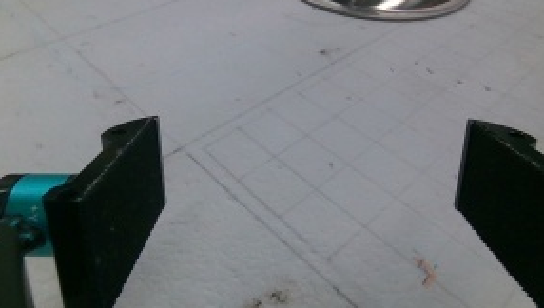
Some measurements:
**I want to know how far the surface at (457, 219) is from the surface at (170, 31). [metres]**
About 0.191 m apart.

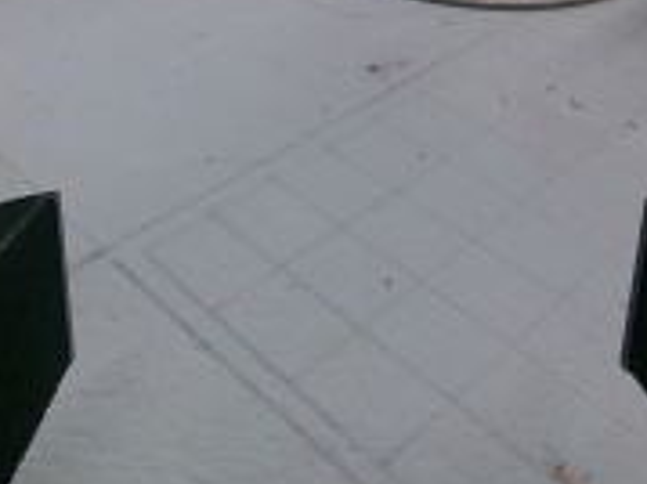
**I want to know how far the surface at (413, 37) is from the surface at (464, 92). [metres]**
About 0.034 m apart.

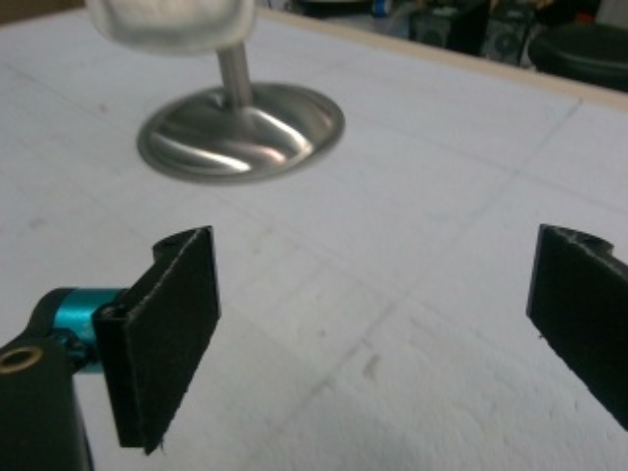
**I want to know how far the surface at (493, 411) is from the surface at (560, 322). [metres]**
About 0.075 m apart.

